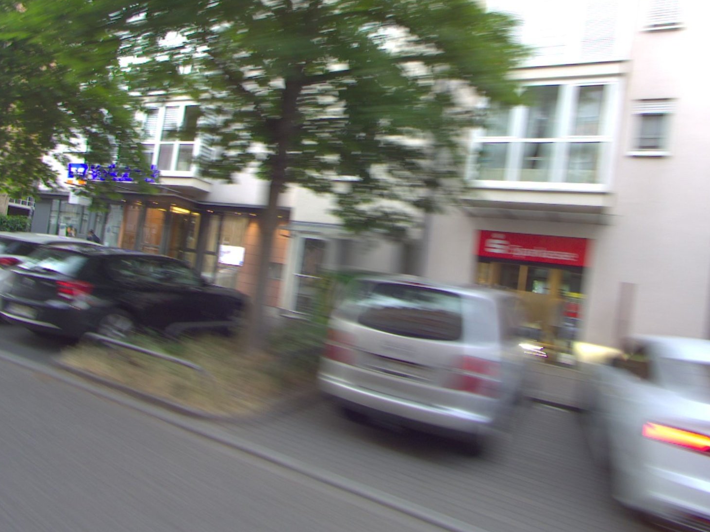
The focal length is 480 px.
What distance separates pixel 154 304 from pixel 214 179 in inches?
96.2

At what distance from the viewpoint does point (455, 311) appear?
4398 millimetres

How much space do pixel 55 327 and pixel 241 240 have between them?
9920 millimetres

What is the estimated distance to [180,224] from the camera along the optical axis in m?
19.3

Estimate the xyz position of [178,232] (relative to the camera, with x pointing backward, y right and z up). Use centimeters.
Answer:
(-1688, -624, 115)

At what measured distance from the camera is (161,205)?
1625 cm

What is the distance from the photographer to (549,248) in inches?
451

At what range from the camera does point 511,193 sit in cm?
1114

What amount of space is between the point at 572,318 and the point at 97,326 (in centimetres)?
994

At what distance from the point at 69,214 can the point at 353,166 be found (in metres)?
17.3

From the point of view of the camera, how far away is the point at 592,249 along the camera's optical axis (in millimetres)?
11069

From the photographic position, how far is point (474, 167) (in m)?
6.01

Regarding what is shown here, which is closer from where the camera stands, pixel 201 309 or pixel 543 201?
pixel 201 309

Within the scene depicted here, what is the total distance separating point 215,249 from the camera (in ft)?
52.7

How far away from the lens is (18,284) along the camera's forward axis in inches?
255

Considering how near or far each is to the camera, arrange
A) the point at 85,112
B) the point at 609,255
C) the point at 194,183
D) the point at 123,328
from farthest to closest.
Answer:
the point at 194,183
the point at 609,255
the point at 85,112
the point at 123,328

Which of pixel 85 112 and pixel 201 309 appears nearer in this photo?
pixel 201 309

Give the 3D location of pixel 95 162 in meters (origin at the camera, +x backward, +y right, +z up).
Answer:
(-10.09, -5.50, 2.11)

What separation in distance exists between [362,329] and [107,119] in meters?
8.54

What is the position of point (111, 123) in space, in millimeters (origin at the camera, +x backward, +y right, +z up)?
(-10304, -5255, 2961)

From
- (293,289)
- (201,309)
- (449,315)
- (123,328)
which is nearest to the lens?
(449,315)

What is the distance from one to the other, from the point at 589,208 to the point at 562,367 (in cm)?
354
